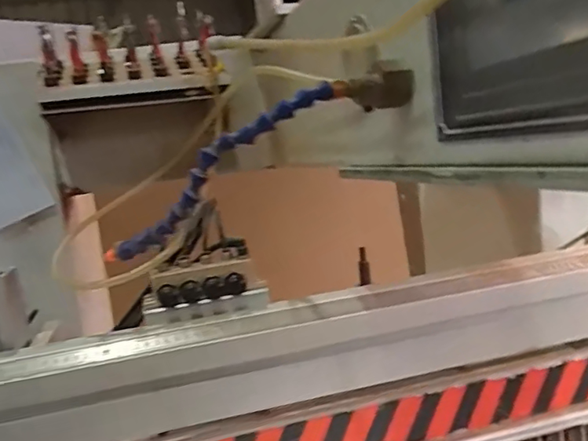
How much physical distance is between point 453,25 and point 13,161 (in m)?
0.673

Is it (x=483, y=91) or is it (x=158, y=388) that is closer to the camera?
(x=483, y=91)

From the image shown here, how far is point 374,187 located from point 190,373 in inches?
19.21

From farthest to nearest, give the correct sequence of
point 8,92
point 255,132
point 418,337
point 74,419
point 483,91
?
point 8,92 → point 418,337 → point 74,419 → point 255,132 → point 483,91

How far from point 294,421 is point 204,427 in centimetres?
9.7

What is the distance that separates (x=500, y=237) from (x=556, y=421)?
39.3cm

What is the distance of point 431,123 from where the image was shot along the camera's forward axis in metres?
0.397

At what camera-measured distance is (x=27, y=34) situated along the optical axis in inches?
33.11

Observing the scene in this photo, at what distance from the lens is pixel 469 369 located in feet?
2.076

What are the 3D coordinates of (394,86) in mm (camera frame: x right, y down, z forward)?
(75, -101, 414)

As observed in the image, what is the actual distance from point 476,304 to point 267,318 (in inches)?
9.50

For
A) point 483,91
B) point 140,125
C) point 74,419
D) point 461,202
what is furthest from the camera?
point 461,202

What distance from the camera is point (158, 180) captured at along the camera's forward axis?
2.509 ft

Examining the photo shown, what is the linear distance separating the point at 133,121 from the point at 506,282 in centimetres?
56.8

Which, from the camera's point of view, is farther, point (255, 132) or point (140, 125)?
point (140, 125)

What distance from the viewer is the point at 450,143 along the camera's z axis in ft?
1.238

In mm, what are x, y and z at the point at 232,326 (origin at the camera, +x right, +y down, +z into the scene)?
(-65, 112, 573)

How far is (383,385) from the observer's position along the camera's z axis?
2.001 ft

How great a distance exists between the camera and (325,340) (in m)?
0.586

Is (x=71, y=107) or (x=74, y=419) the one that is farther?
(x=71, y=107)

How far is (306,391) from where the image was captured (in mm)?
588

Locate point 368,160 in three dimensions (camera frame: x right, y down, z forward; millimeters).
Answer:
(71, -57, 522)

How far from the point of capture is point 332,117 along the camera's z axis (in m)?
0.588
